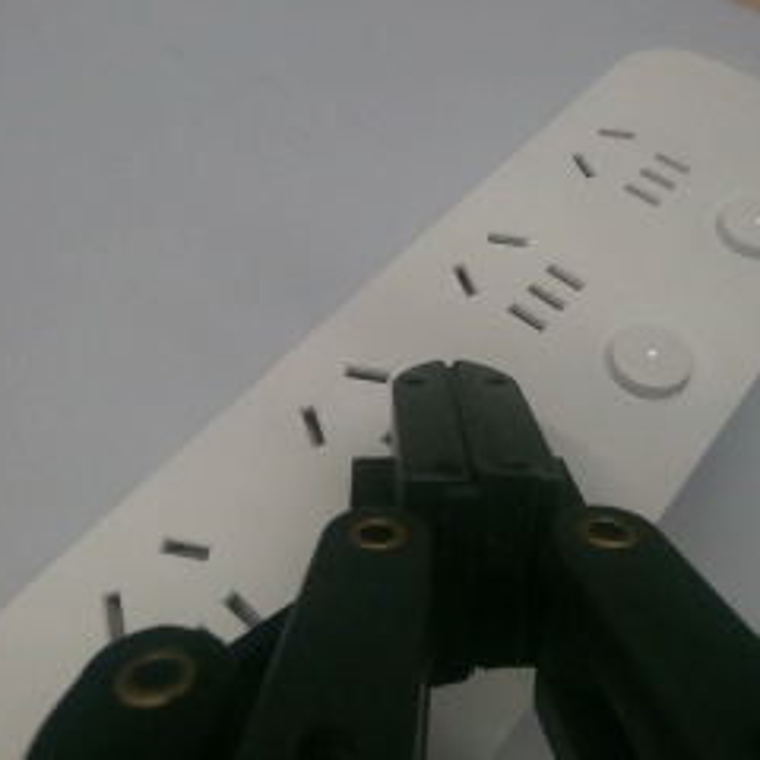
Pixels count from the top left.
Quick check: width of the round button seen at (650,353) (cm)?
Around 1.4 cm, I'd say.
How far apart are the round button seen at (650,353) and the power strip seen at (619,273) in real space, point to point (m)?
Straight line: 0.020 m.
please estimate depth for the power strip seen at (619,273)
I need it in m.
Close to 0.135 m.
